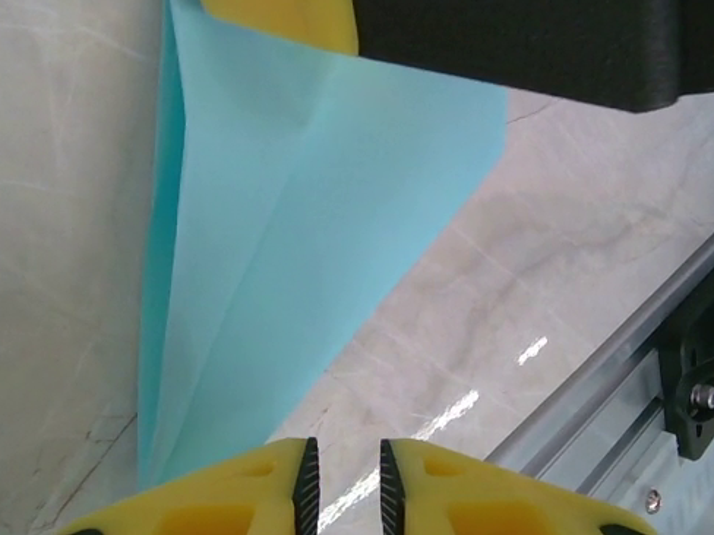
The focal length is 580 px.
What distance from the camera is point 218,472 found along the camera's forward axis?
0.08 meters

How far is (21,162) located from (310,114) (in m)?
0.06

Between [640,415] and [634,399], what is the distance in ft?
0.04

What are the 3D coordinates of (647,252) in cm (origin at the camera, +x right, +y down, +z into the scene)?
(11.6, -0.6, 23.1)

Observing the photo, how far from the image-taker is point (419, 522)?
6.5 cm

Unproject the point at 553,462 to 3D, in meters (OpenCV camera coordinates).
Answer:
(0.069, 0.068, 0.204)

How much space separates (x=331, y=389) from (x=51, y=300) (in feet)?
0.21

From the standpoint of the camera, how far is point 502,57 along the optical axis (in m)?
0.06

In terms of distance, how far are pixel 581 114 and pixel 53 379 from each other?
170 mm

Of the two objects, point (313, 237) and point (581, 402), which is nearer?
point (313, 237)

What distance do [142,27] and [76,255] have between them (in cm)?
4.1

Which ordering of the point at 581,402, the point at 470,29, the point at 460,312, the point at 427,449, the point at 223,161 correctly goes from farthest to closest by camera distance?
1. the point at 581,402
2. the point at 460,312
3. the point at 223,161
4. the point at 427,449
5. the point at 470,29

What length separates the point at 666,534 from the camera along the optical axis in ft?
0.89

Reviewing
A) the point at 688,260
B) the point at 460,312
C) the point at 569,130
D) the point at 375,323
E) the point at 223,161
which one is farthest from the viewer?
the point at 688,260

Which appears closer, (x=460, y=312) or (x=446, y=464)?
(x=446, y=464)

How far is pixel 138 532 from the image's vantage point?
63 mm

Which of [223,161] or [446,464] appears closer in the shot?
[446,464]

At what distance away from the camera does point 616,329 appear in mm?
222

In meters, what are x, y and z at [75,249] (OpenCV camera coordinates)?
(-0.047, -0.003, 0.094)

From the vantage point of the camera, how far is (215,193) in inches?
4.29

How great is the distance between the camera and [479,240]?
0.16m

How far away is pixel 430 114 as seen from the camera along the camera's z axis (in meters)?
0.14

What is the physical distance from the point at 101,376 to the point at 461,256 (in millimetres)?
96
